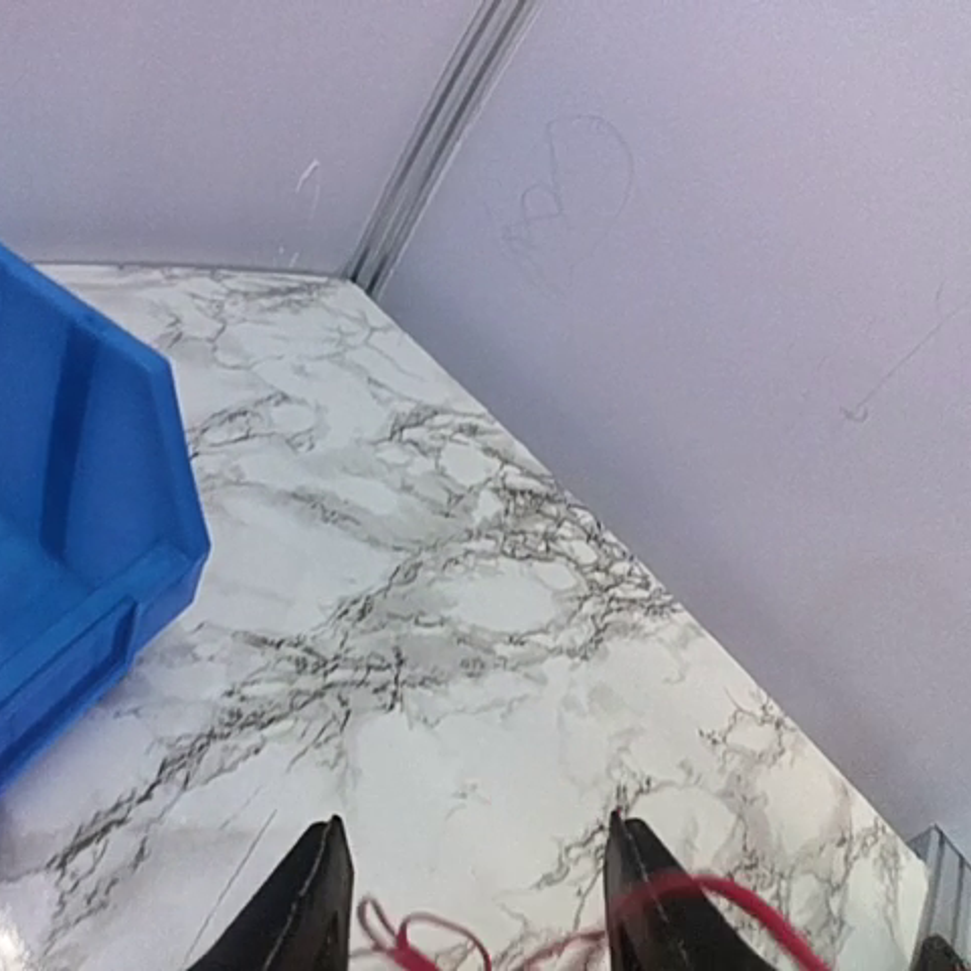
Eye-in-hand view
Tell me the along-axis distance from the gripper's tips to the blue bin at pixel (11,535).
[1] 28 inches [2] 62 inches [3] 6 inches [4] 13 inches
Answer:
3
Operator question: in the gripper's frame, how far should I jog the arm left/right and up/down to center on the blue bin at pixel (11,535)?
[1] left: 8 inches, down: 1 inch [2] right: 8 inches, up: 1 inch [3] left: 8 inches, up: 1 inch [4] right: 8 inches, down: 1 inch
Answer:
1
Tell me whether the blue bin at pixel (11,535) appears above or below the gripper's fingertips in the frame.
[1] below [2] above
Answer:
2
